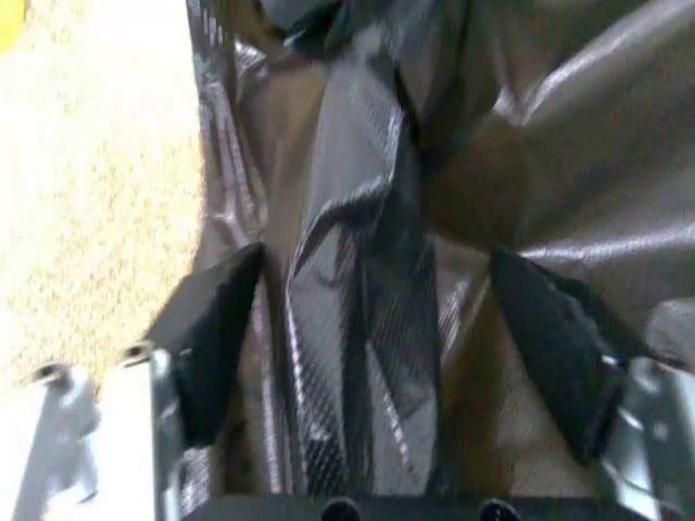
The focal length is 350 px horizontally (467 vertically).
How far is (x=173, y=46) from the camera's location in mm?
347

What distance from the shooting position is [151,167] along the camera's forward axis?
321 millimetres

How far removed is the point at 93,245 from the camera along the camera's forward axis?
0.962ft

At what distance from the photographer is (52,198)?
287 mm

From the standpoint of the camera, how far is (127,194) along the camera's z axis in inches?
12.19

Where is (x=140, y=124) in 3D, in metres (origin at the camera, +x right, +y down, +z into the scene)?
(-0.191, -0.098, 0.324)

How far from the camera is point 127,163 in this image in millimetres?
314

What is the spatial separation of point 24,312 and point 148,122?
15.4cm

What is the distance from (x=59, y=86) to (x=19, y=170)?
0.066m

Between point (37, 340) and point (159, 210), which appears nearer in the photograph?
point (37, 340)

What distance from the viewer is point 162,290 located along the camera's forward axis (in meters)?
0.307

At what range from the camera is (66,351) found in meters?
0.273

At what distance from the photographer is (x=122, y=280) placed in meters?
0.297

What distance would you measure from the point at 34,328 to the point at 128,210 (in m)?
0.097

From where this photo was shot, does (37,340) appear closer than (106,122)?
Yes

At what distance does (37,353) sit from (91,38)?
215mm

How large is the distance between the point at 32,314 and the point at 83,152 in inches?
4.27

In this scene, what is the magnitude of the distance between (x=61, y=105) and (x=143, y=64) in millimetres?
74

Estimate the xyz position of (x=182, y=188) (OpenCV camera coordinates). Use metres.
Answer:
(-0.153, -0.053, 0.329)

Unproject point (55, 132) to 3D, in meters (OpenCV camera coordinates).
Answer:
(-0.248, -0.084, 0.297)
